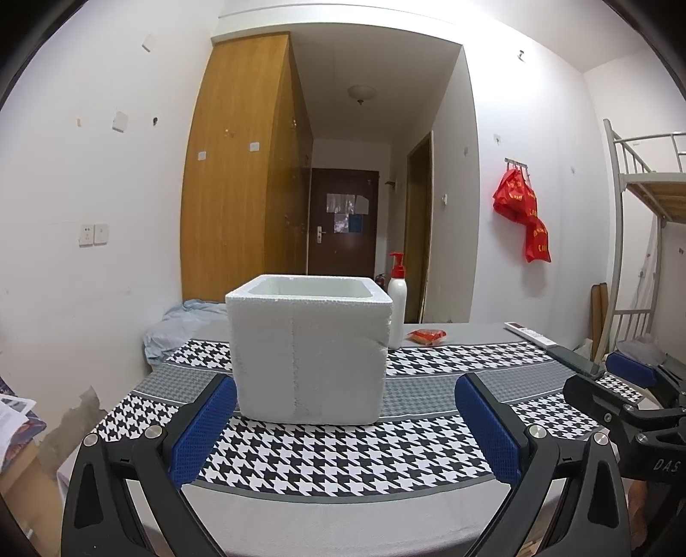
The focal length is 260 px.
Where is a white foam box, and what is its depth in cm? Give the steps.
Location: (308, 341)
Edge pixels: (230, 347), (387, 352)
Apparent size = √((387 - 230)² + (352 - 347)²) = 157 px
Physical size ≈ 17.4 cm
Distance from the camera = focal length × physical size / apparent size = 260 × 17.4 / 157 = 28.8 cm
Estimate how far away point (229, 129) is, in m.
1.297
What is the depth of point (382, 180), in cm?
381.0
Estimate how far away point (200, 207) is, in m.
1.404
